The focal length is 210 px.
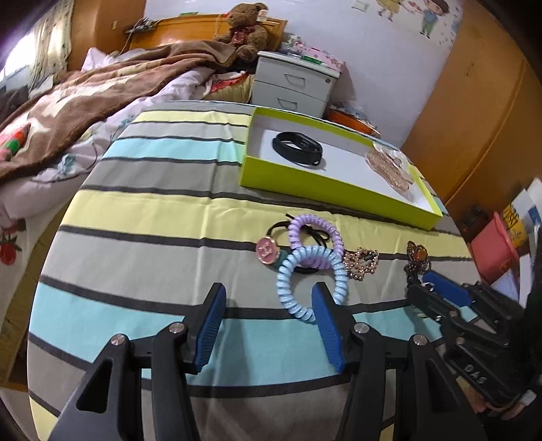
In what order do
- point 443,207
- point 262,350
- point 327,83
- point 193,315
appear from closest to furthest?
point 193,315 < point 262,350 < point 443,207 < point 327,83

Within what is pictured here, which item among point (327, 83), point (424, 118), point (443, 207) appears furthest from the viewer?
point (424, 118)

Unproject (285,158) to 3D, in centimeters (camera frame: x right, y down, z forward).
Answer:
(2.2, -9.1, 24.1)

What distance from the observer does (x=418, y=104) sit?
94.9 cm

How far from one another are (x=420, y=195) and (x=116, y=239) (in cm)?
39.6

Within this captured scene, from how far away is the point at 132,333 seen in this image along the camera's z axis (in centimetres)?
10.0

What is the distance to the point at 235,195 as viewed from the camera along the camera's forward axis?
0.618ft

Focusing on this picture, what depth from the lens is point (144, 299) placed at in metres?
0.12

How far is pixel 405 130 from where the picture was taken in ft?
3.69

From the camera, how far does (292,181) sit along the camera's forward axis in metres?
0.19

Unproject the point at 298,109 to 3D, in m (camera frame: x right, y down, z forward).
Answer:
(0.157, -0.627, 0.913)

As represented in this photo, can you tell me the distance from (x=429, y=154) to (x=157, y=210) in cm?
120.8

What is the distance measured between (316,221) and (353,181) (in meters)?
0.12

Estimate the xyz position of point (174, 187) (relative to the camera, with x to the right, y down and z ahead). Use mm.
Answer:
(-88, -44, 179)

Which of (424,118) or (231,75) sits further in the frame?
(424,118)

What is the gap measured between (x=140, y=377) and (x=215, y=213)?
136 mm

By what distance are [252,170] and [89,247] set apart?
158mm

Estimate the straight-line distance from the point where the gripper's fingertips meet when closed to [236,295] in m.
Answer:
0.02

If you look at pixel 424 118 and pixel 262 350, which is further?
pixel 424 118

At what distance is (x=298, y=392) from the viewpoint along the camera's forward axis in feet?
0.34

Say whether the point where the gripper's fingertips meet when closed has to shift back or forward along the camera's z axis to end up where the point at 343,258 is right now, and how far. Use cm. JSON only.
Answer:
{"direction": "forward", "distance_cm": 4.0}

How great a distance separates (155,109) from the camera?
11.02 inches

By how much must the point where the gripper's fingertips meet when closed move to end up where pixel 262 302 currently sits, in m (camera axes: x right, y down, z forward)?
(-0.003, 0.012, 0.006)

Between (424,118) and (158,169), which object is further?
(424,118)

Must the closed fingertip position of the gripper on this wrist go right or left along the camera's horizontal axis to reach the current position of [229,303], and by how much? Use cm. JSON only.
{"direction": "left", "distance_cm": 2.5}

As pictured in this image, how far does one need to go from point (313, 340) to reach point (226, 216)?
117mm

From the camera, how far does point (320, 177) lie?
18.2cm
